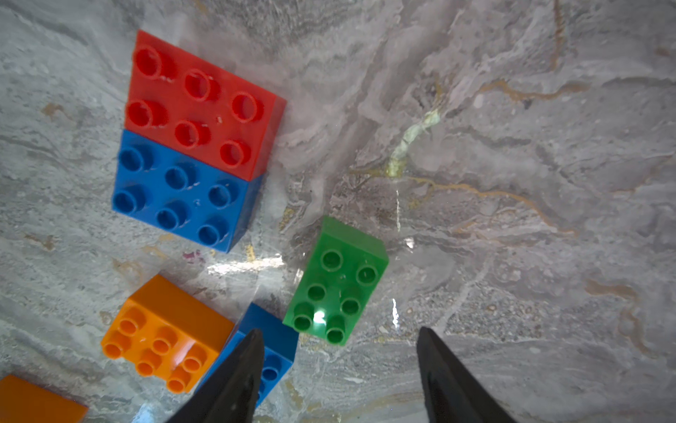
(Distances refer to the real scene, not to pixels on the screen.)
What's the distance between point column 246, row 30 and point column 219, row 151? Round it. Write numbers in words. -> Five centimetres.
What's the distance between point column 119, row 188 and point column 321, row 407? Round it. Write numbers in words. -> Sixteen centimetres.
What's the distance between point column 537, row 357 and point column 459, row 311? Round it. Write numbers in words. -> Six centimetres.
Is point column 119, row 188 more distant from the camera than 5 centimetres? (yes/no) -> Yes.
